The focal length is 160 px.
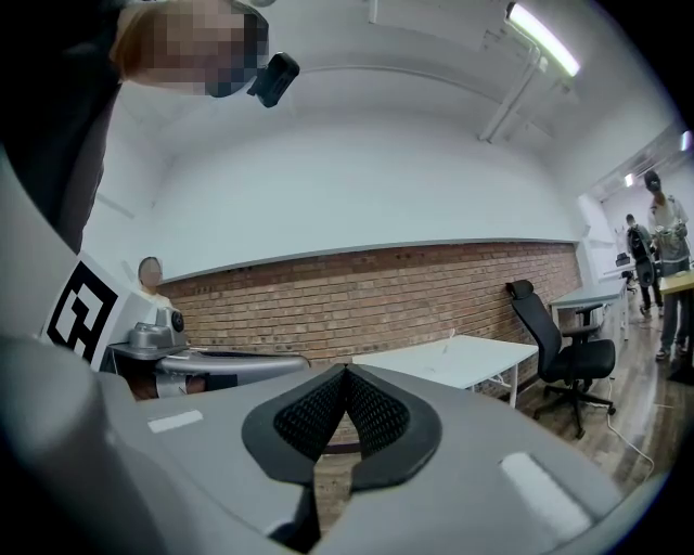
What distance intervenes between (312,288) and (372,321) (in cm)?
44.1

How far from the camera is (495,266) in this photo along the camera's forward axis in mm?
1104

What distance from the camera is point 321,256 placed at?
1.105 meters

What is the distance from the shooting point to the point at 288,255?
97.1 cm

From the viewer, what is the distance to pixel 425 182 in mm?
1092

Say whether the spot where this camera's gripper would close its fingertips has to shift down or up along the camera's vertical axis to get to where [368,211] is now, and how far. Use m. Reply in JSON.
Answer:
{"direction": "up", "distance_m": 0.503}

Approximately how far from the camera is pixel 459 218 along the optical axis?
1.038m

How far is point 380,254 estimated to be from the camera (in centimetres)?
111.2

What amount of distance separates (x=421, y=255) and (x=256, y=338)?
4.225ft

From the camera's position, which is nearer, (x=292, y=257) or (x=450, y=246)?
(x=292, y=257)

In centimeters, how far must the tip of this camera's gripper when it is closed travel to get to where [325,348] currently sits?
97.0

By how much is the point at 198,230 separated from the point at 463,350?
1.957m

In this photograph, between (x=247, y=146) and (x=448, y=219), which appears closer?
(x=448, y=219)

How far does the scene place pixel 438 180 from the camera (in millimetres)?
1104

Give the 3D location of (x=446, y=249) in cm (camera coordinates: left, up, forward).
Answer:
(-73.9, 23.0, 112.4)

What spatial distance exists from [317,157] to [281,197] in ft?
1.500

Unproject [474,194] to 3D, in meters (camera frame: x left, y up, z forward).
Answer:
(-1.064, 0.726, 1.093)

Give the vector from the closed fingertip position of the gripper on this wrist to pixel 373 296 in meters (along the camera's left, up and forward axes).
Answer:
(-0.170, -0.053, 0.949)

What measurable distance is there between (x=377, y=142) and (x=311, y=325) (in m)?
1.573

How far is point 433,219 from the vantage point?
102.9cm

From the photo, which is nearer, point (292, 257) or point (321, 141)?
point (292, 257)

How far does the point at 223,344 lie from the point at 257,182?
1243mm

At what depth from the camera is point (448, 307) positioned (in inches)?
41.00

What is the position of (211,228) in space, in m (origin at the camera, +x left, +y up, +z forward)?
(1.037, 0.397, 1.005)

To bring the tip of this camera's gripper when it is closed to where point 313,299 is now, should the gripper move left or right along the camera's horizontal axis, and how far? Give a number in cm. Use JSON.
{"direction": "left", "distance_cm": 21.8}
